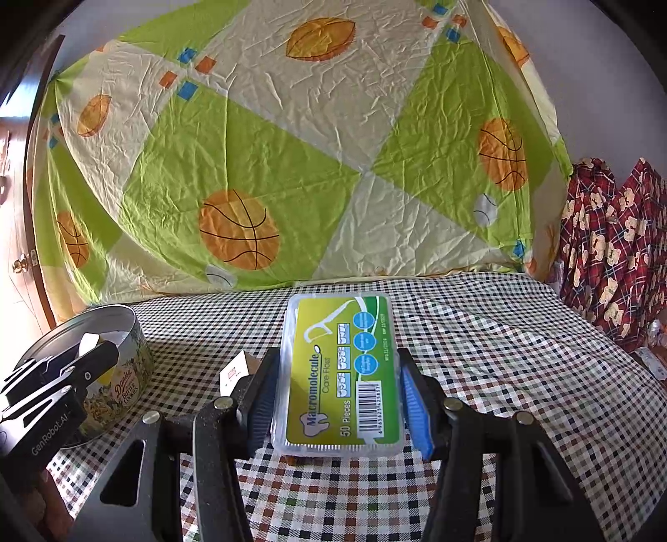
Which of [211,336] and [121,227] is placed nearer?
[211,336]

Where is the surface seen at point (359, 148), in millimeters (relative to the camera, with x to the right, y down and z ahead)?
(39, -239, 395)

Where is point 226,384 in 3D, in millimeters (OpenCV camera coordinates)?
(-103, 91, 211)

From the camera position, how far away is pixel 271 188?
41.0cm

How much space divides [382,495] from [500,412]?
126 millimetres

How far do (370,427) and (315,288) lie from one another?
1.343 ft

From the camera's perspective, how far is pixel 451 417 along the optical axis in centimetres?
6.6

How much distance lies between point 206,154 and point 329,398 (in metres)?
0.462

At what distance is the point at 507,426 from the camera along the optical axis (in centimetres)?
6.1

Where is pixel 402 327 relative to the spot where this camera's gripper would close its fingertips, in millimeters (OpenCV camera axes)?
(88, 18, 207)

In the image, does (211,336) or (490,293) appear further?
(490,293)

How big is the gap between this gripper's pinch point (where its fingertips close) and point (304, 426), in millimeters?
49

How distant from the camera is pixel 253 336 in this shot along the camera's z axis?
34.1 cm

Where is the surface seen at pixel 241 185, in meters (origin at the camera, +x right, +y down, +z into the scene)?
(-0.167, -0.179, 0.403)

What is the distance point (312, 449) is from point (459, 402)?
5.3 centimetres

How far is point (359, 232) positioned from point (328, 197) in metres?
0.082

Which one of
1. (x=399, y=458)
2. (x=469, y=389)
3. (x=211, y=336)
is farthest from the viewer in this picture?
(x=211, y=336)

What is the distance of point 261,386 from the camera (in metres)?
0.083

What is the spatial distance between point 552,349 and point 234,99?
62.6cm

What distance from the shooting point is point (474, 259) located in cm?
46.6

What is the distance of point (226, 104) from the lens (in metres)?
0.344

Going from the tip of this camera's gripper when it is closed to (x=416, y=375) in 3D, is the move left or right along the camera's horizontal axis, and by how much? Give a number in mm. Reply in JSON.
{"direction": "right", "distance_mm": 29}

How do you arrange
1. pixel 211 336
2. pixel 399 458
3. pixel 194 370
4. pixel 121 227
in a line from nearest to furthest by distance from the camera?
pixel 399 458, pixel 194 370, pixel 211 336, pixel 121 227

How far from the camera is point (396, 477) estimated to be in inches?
5.51

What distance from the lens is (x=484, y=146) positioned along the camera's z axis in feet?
1.285

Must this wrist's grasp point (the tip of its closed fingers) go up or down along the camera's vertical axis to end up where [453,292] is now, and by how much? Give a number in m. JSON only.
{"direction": "up", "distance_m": 0.027}

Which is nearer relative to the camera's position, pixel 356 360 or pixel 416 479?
pixel 356 360
